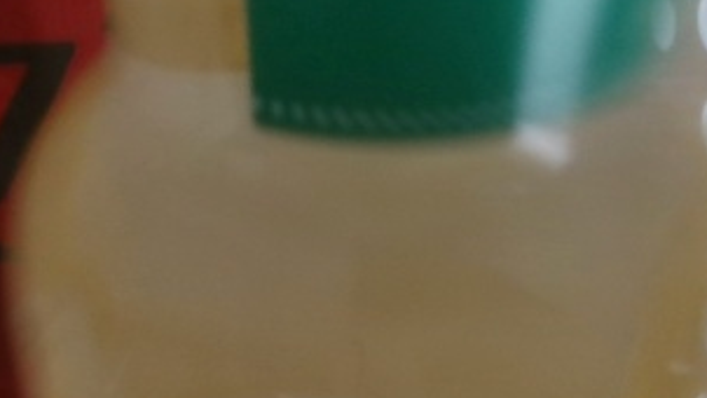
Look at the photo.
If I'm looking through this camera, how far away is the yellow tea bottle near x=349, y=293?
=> 0.176 m, roughly.
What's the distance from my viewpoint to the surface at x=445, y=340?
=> About 0.175 m.
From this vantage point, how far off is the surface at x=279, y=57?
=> Close to 0.184 m.
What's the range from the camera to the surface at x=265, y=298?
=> Looks like 0.176 m.
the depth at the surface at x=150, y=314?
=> Its depth is about 0.172 m.
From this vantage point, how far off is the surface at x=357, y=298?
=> It's roughly 0.176 m from the lens.
